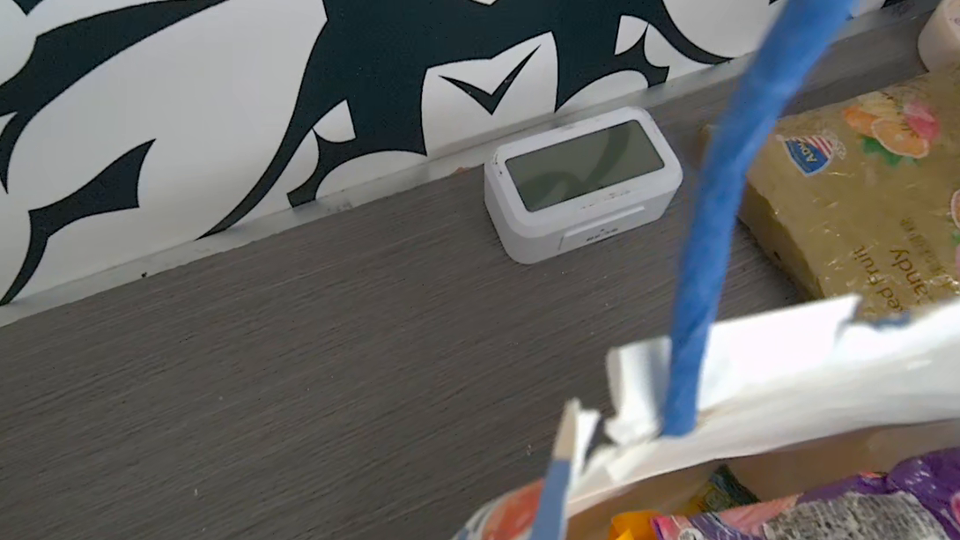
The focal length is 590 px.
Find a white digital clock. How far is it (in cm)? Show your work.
Position in the image: (584, 181)
Endpoints: (489, 213), (671, 151)
Size in the image = √((671 - 489)² + (213 - 151)²) = 192 px
Real size ≈ 14.3 cm
Distance = focal length · real size / size in the image = 590 · 14.3 / 192 = 43.9 cm
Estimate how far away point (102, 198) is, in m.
0.423
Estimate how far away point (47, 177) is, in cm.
39.4
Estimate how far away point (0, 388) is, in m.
0.391
